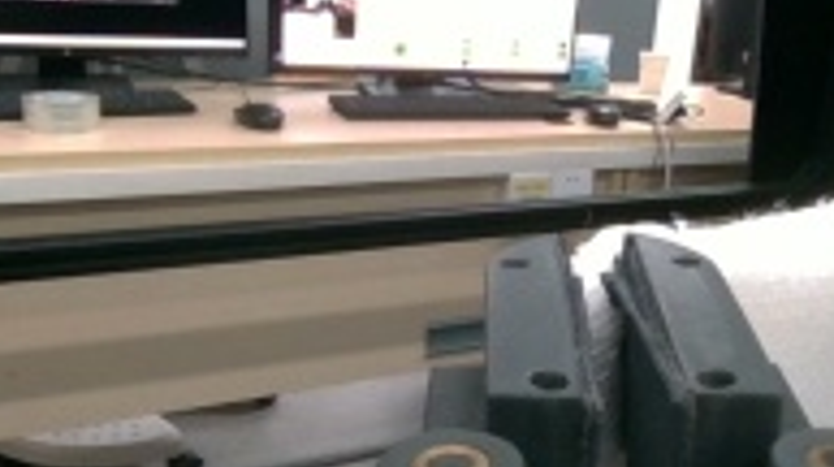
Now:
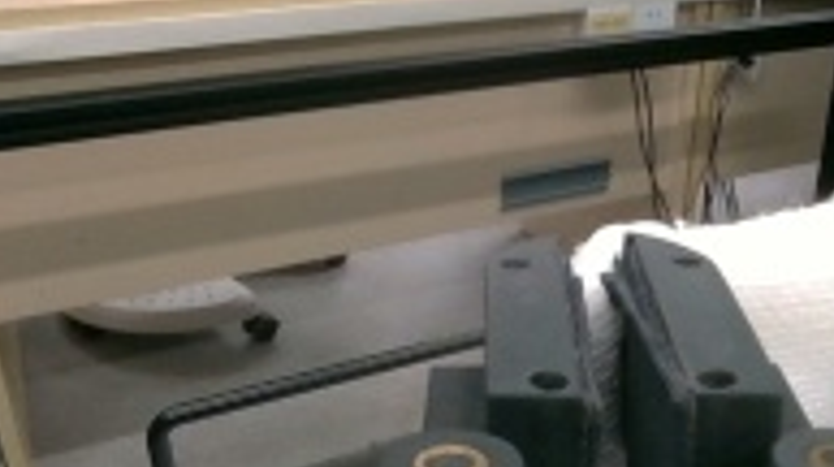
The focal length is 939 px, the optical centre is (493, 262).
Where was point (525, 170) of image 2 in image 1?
[449, 321]
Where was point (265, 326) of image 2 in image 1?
[189, 464]
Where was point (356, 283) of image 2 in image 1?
[284, 424]
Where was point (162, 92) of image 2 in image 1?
[102, 240]
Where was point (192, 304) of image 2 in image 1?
[117, 440]
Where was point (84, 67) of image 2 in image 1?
[31, 210]
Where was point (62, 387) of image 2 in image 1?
out of view
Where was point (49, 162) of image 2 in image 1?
out of view
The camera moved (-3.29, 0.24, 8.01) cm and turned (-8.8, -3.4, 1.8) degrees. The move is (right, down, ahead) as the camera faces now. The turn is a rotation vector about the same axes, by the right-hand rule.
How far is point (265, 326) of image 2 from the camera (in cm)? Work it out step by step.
Same point in image 1: (189, 464)
Lens distortion: small
Corrected for the turn = (189, 464) rotated by (8.8, 3.4, -1.8) degrees = (259, 323)
Shift in x = 259 - 265 = -6 px, too small to triangulate
Estimated depth ≈ 176.0 cm
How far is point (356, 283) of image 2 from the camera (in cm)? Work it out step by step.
Same point in image 1: (284, 424)
Lens distortion: small
Corrected for the turn = (284, 424) rotated by (8.8, 3.4, -1.8) degrees = (347, 283)
Shift in x = 347 - 356 = -9 px, too small to triangulate
Estimated depth ≈ 200.5 cm
